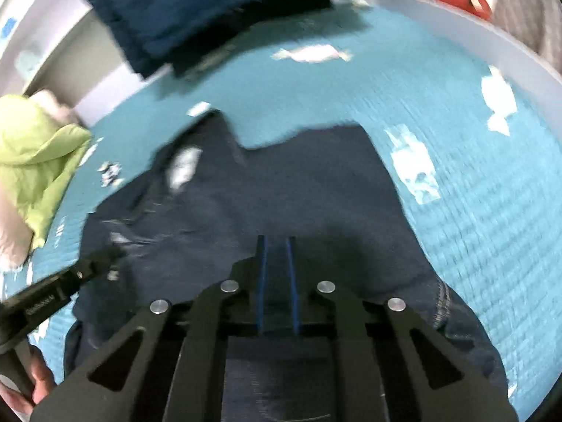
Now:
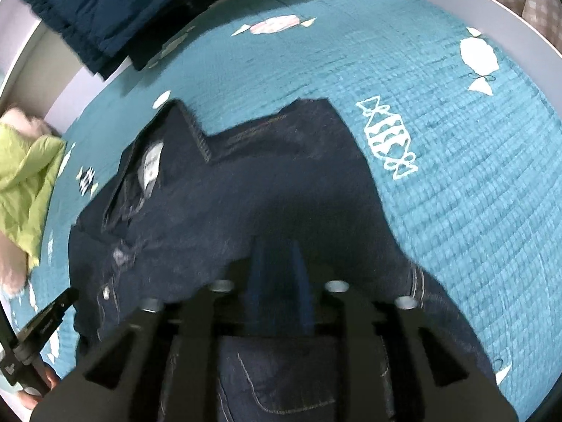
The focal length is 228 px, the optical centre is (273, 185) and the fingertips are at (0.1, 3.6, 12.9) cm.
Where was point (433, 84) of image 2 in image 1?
[457, 120]
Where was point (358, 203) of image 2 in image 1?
[386, 220]
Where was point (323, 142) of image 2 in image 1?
[354, 164]
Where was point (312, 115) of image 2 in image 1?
[345, 139]
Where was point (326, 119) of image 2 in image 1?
[358, 144]
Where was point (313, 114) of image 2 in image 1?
[346, 138]
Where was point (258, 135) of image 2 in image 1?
[292, 151]
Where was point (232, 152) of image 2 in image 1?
[266, 164]
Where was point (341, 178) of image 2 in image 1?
[372, 198]
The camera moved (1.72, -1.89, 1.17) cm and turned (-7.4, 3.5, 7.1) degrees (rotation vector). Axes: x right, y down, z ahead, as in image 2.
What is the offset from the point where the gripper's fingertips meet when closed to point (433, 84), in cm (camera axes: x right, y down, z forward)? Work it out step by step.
In image 1: (457, 120)
Lens distortion: noticeable, but triangulation still works here
Corrected for the turn = (457, 120) rotated by (7.4, -3.5, -7.1) degrees = (433, 69)
Parallax in y = 69 - 84 = -15 px
Pixels from centre = 69 - 185 = -116 px
Depth = (focal length · move down - pixels from centre · move ahead) / parallax = (228 · (-1.89) - (-116) · 1.17) / (-15) = (-430.92 - (-135.72)) / (-15) = -295.2 / (-15) = 19.7 cm
Right of the camera ≈ 18.7 cm
Down from the camera ≈ -11.8 cm
From the fingertips = (right, down, depth) - fingertips = (18.7, -11.8, 19.7) - (0.1, 3.6, 12.9) = (18.6, -15.4, 6.8) cm
Between the fingers? no
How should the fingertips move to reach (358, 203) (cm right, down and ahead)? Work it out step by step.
In image 1: (386, 220)
Lens distortion: noticeable, but triangulation still works here
Corrected for the turn = (386, 220) rotated by (7.4, -3.5, -7.1) degrees = (370, 177)
Parallax in y = 177 - 203 = -26 px
Pixels from centre = 177 - 185 = -8 px
Depth = (focal length · move down - pixels from centre · move ahead) / parallax = (228 · (-1.89) - (-8) · 1.17) / (-26) = (-430.92 - (-9.36)) / (-26) = -421.56 / (-26) = 16.2 cm
Right of the camera ≈ 6.3 cm
Down from the camera ≈ 1.3 cm
From the fingertips = (right, down, depth) - fingertips = (6.3, 1.3, 16.2) - (0.1, 3.6, 12.9) = (6.2, -2.3, 3.3) cm
Between the fingers? no
